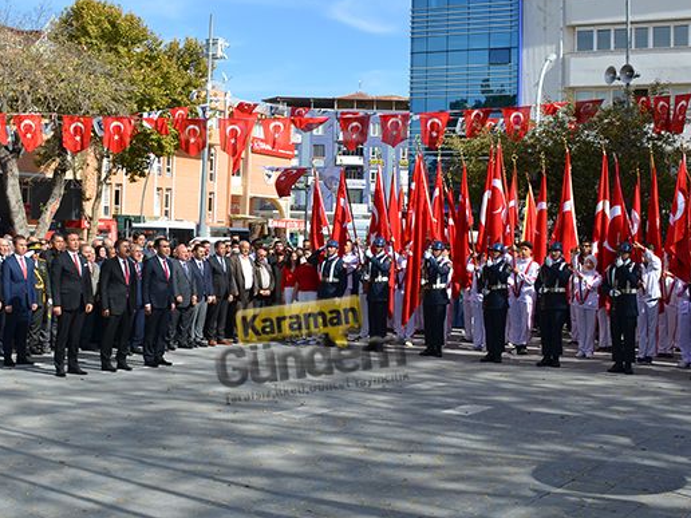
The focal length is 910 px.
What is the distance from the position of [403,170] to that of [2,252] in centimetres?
6059

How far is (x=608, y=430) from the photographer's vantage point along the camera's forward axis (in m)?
9.33

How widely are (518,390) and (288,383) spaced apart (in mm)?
3009

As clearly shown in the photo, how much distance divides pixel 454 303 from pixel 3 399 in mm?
10951

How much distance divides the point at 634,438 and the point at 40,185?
146ft

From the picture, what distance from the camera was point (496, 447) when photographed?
8.36m

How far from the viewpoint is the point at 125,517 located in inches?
233

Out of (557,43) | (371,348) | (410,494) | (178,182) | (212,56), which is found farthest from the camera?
(178,182)

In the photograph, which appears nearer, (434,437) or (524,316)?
(434,437)

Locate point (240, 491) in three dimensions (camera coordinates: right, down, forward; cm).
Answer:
(-77, 169, 662)

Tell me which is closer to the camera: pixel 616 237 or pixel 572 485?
pixel 572 485

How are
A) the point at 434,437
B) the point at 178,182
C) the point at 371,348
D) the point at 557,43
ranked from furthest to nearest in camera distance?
the point at 178,182
the point at 557,43
the point at 371,348
the point at 434,437

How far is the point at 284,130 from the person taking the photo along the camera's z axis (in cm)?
1908

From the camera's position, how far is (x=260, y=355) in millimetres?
15041

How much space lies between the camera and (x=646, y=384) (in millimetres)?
12815

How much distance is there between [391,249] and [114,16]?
2551 cm

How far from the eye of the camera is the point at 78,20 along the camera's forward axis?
38.5 m

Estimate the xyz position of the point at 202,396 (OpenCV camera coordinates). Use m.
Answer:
(-1.69, 1.63, 10.76)

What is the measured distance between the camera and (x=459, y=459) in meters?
7.84

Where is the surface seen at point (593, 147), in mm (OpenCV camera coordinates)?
(6419, -2881, 24116)

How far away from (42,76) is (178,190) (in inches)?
1055

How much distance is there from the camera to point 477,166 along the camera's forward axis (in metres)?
30.5

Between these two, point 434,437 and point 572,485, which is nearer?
point 572,485
